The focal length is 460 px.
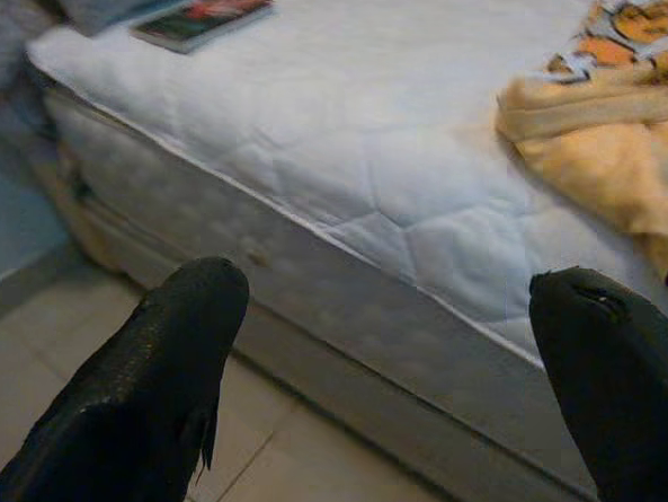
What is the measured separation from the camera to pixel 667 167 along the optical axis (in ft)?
1.166

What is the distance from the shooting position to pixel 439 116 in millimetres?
501

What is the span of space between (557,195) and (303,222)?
277 mm

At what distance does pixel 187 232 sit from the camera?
753 millimetres

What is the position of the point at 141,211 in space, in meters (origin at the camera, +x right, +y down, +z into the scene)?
(-0.338, -0.069, 0.817)

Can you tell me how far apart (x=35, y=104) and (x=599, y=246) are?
35.65 inches

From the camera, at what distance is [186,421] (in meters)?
0.073

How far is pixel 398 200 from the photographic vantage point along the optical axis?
0.472 metres

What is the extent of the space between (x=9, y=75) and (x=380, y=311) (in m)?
0.727

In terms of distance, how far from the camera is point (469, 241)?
0.433 m

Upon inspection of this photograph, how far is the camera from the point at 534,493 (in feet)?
1.885

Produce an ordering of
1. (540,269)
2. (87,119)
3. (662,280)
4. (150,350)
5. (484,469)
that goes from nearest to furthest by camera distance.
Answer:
(150,350)
(662,280)
(540,269)
(484,469)
(87,119)

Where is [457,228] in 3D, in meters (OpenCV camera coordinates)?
(0.120, -0.021, 0.438)

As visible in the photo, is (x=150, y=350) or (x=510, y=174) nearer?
(x=150, y=350)

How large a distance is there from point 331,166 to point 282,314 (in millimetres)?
283

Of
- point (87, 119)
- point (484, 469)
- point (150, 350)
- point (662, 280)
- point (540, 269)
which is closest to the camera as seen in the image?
point (150, 350)

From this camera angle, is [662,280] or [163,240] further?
[163,240]

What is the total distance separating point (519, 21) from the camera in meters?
0.686

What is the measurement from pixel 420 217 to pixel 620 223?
0.174 m

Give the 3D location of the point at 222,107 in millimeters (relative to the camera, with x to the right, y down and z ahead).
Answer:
(-144, -185, 601)

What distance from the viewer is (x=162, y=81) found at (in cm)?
65.9

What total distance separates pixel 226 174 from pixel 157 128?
0.479 feet

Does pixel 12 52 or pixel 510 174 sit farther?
pixel 12 52
